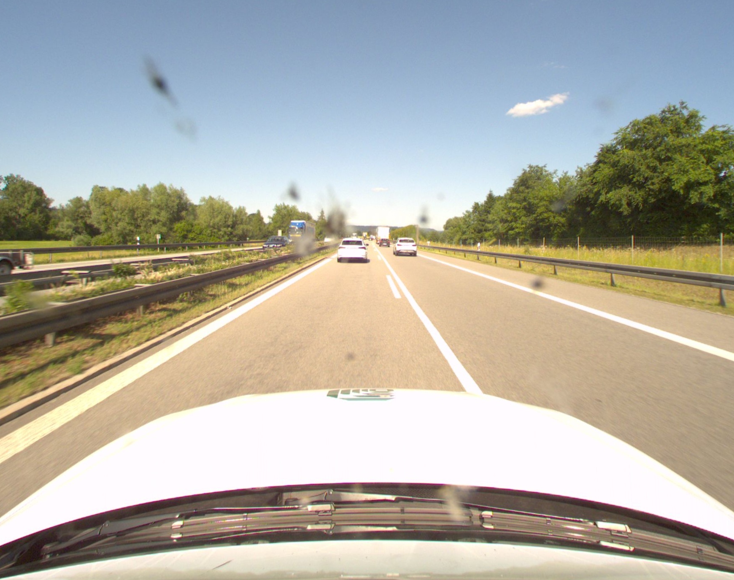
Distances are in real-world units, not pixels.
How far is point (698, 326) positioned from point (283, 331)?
698cm

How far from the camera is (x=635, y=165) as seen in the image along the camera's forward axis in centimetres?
4645

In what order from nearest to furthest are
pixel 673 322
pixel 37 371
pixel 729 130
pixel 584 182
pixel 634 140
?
pixel 37 371 < pixel 673 322 < pixel 729 130 < pixel 634 140 < pixel 584 182

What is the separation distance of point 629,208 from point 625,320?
157 feet

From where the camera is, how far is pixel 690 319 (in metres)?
7.80

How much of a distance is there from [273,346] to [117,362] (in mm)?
1906

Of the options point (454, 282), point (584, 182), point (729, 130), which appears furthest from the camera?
point (584, 182)

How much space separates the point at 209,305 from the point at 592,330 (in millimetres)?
7025

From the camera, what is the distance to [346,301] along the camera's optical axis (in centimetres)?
955

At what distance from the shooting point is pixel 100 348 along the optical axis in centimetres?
522

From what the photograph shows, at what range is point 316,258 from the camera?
25.1 m

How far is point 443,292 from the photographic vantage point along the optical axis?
11.3 m

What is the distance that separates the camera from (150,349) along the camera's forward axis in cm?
563

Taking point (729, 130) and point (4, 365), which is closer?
point (4, 365)

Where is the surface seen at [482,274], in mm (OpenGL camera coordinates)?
(4661, 679, -16842)

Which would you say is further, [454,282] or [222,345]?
[454,282]

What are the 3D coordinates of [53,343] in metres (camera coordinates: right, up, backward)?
(-3.94, -0.65, -5.15)

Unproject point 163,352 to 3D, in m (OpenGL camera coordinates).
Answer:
(-2.68, -0.79, -5.44)

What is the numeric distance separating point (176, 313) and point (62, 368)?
3.03m

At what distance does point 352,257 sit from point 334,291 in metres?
9.94

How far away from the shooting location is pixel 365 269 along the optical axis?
62.8 ft

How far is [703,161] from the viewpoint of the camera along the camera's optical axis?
125 feet

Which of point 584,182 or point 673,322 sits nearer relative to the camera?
point 673,322
